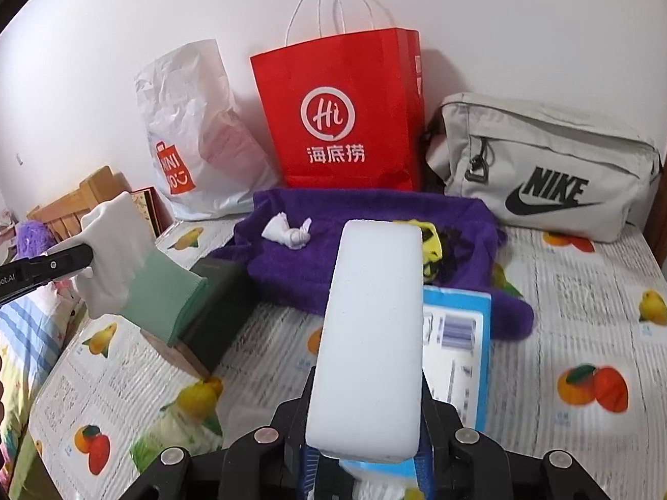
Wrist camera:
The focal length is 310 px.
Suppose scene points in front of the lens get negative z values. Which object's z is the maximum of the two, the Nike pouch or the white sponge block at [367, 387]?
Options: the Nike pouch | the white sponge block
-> the white sponge block
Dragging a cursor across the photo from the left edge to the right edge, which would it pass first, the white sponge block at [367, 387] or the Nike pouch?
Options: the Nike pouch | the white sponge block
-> the white sponge block
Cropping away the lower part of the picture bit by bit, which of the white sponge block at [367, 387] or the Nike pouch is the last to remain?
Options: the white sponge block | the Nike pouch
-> the Nike pouch
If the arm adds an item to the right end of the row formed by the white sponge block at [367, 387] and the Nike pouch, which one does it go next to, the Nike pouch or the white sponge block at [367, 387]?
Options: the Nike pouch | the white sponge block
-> the Nike pouch
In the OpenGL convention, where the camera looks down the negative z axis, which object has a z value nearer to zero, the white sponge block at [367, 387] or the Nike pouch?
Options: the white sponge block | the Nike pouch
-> the white sponge block
